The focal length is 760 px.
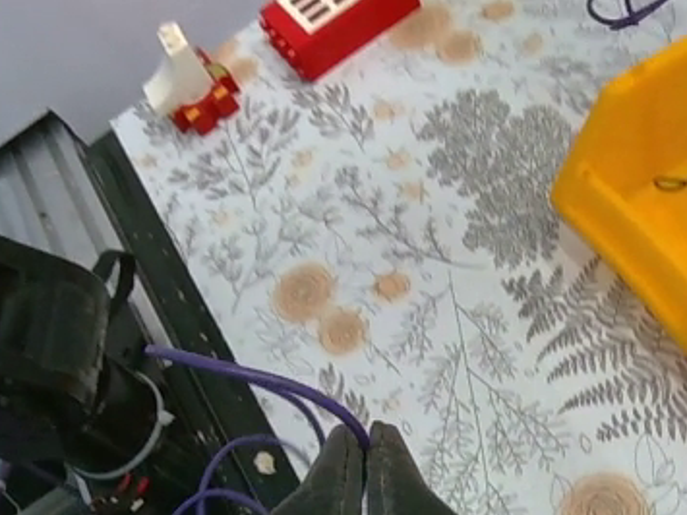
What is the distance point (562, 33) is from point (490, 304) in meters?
0.202

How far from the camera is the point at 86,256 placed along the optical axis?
1.823ft

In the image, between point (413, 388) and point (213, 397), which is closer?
point (413, 388)

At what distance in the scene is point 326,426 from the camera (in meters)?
0.402

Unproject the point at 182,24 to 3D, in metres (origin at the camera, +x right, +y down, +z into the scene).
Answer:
(-0.133, -0.192, 0.662)

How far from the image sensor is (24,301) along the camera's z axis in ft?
1.113

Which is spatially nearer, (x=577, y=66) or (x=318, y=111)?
(x=577, y=66)

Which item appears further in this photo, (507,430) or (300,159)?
(300,159)

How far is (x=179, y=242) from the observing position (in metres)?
0.522

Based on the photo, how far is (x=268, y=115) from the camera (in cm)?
56.0

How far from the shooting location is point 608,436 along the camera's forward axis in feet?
1.138

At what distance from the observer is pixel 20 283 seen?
0.343 m

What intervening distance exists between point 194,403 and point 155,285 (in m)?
0.106

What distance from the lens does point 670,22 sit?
475 mm

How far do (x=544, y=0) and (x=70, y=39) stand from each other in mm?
364

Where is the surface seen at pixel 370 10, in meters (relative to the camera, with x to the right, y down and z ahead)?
(0.019, -0.169, 0.548)

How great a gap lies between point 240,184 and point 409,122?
0.121m

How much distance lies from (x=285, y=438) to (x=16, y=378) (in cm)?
14.5

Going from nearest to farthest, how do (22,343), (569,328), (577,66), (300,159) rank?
(22,343), (569,328), (577,66), (300,159)

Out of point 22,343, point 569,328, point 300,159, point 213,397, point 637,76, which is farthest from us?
point 300,159

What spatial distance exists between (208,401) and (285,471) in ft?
0.241

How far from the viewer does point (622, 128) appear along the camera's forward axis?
14.50 inches

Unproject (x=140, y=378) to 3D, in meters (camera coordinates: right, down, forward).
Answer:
(-0.116, 0.070, 0.435)
